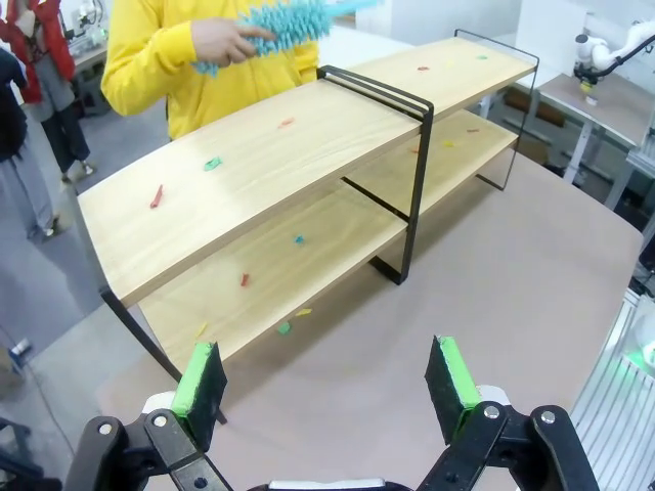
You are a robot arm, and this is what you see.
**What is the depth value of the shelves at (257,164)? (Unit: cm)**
Looking through the camera, the shelves at (257,164) are about 37.2 cm away.

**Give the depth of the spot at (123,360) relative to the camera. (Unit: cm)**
The depth at the spot at (123,360) is 135.0 cm.

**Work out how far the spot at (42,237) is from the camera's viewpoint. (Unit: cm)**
Relative to the camera, the spot at (42,237) sits at a depth of 186.8 cm.

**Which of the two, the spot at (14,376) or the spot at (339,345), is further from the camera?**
Out of the spot at (14,376) and the spot at (339,345), the one further from the camera is the spot at (14,376).

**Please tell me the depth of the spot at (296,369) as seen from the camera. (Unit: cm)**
From the lens, the spot at (296,369) is about 57.8 cm away.

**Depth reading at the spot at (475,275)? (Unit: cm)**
The z-distance from the camera to the spot at (475,275) is 68.1 cm.

